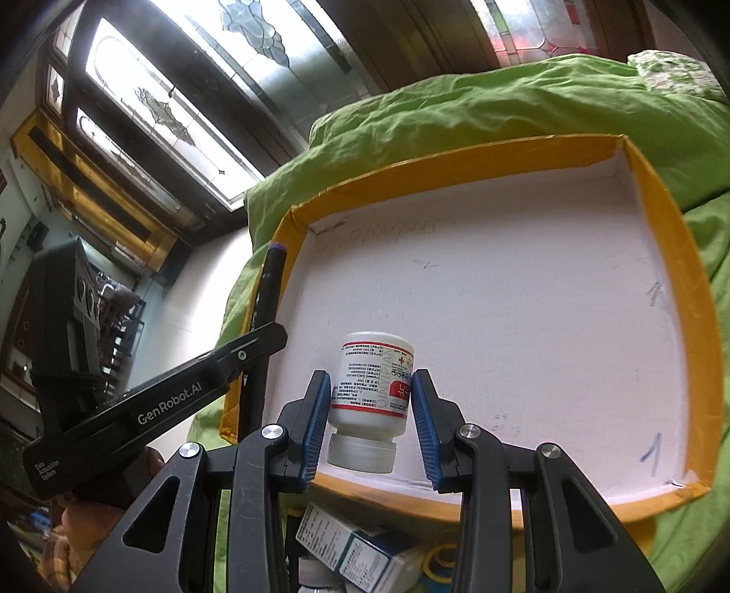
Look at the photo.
Estimate the camera's range to the point at 230,357. A rough figure will do. 0.13 m
Estimate the camera's range to the point at 466,460. A rough figure will do. 0.07 m
Estimate the camera's range to the point at 464,376. A rough figure will do. 0.16 m
Estimate the camera's range to the point at 189,147. A rough figure will do. 1.16 m
Estimate the camera's range to the point at 491,299. A rough figure will do. 0.17 m
Estimate the camera's range to the point at 474,204. A rough figure will do. 0.20 m
Determine whether the point at 232,189 is located at a distance greater than 1 m from the camera. yes
